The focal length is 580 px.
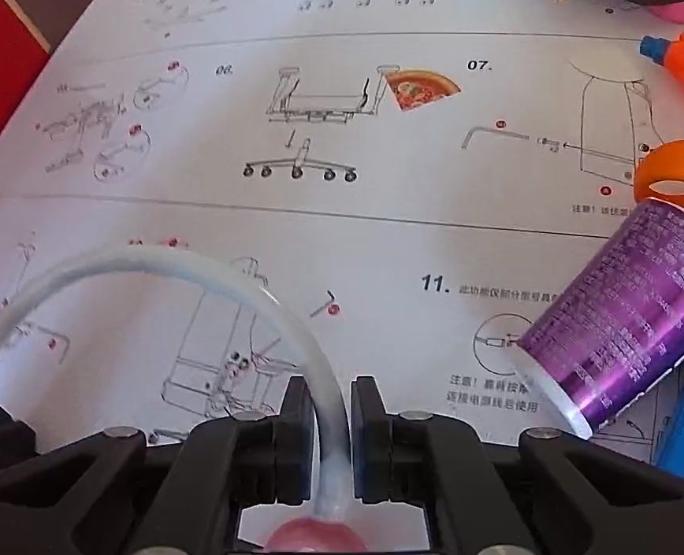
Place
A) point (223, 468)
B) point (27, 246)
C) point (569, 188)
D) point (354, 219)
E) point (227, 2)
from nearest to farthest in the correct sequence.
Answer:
point (223, 468)
point (569, 188)
point (354, 219)
point (27, 246)
point (227, 2)

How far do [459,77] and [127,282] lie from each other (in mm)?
170

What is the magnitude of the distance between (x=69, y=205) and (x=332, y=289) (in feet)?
0.52

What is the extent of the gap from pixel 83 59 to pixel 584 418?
367mm

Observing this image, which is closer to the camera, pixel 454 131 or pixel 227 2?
pixel 454 131

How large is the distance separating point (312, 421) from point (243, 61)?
23.3cm

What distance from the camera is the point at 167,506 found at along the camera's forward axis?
0.07m

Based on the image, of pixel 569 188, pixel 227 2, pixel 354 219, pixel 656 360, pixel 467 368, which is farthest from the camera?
pixel 227 2

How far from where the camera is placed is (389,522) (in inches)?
6.18

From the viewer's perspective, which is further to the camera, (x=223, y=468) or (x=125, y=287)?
(x=125, y=287)

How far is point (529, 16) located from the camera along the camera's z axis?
9.99 inches

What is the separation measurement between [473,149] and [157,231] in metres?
0.14

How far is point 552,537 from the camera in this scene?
71mm

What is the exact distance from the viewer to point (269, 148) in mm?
256

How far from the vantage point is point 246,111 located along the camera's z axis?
0.895 feet

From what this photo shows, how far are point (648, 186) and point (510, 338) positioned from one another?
66 millimetres

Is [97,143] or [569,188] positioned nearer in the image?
[569,188]

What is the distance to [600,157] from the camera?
8.12 inches

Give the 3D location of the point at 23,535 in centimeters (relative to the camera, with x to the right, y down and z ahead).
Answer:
(-3.7, 3.1, 5.7)

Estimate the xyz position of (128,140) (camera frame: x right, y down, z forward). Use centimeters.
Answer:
(-11.3, -7.1, 29.0)

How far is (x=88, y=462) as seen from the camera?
0.08m

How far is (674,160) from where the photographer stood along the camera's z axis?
0.15m

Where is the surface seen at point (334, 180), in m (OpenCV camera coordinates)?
(-0.003, -0.039, 0.236)
